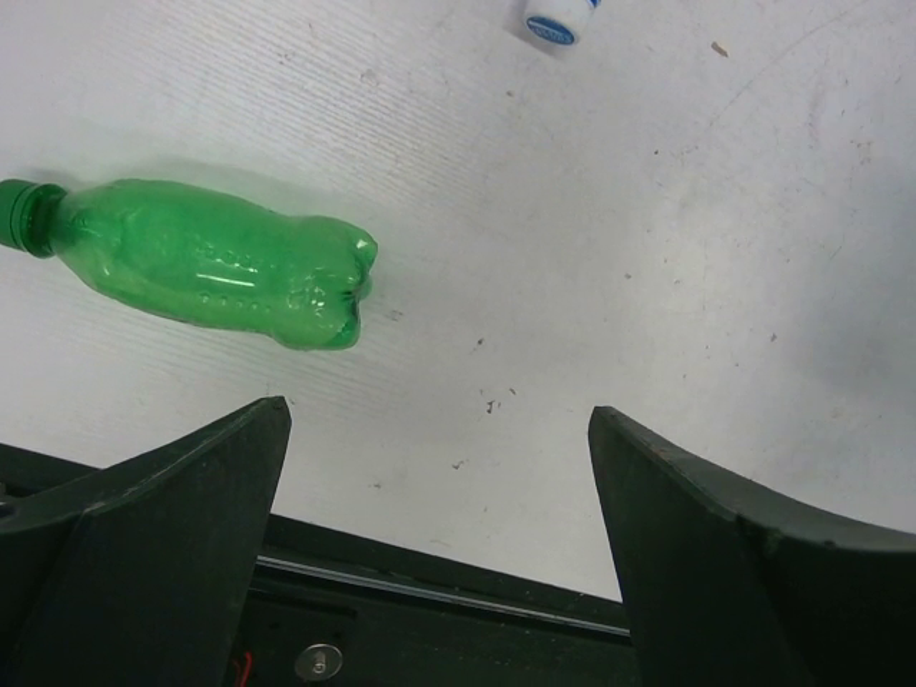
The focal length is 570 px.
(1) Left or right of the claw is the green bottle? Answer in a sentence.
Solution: Relative to the gripper, the green bottle is on the left.
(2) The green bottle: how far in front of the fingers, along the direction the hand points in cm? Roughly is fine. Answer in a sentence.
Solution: The green bottle lies ahead of the gripper tips, along the gripper axis, by 8 cm.
